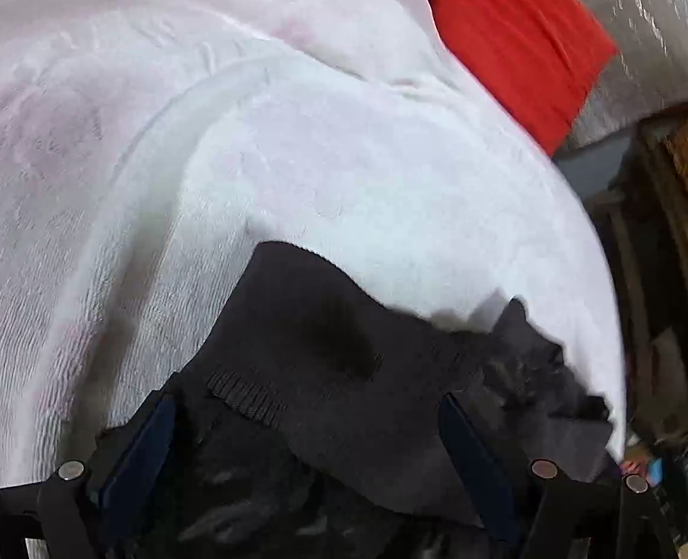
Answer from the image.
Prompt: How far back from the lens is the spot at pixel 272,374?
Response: 5.2 in

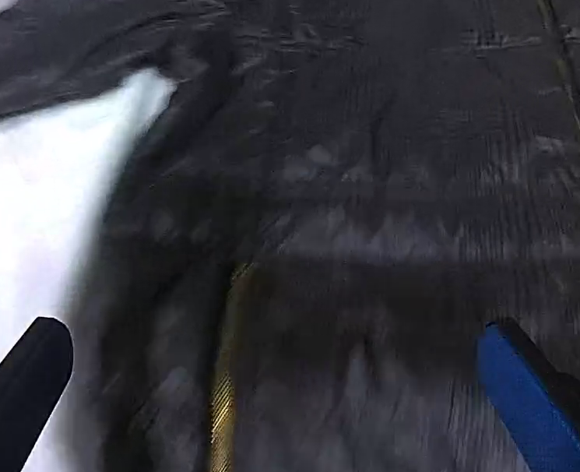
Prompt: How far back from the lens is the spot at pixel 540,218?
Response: 7.3 in

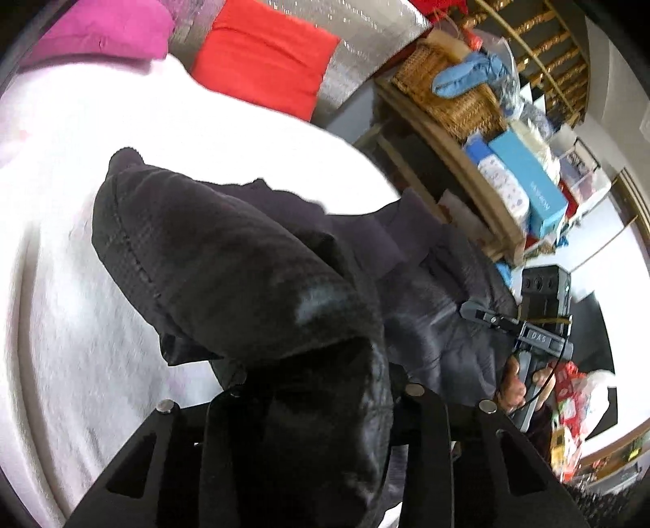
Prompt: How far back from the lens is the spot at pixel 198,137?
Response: 11.9 in

